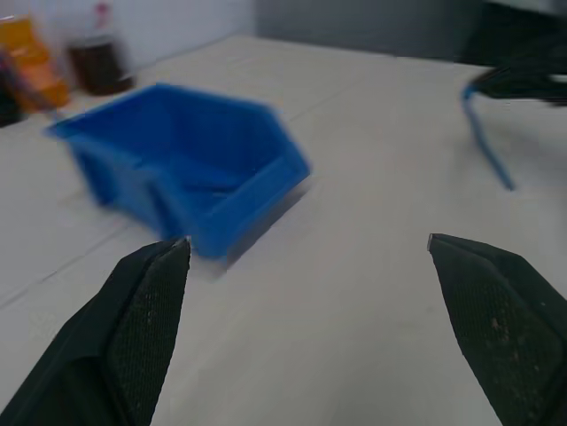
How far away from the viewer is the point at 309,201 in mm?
316

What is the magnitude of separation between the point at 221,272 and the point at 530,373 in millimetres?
215

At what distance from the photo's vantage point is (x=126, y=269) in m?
0.075

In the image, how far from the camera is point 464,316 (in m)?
0.085

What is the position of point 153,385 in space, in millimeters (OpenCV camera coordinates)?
(-28, 36, 72)

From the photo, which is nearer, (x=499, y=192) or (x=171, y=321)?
(x=171, y=321)

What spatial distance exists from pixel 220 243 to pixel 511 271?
18.8 centimetres

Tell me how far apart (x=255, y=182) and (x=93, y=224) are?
157mm

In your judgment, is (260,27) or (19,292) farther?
(260,27)

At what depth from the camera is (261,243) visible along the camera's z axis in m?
0.278

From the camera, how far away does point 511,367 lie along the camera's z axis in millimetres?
67

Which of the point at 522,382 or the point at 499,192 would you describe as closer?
the point at 522,382

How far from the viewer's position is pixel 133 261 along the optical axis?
0.257ft

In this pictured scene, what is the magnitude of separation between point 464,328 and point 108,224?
0.297m

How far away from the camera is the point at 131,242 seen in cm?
28.8

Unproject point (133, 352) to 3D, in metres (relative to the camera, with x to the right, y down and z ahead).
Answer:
(-0.028, 0.026, 0.064)

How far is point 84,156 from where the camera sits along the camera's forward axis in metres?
0.270

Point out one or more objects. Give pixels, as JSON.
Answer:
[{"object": "bin", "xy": [190, 174]}]
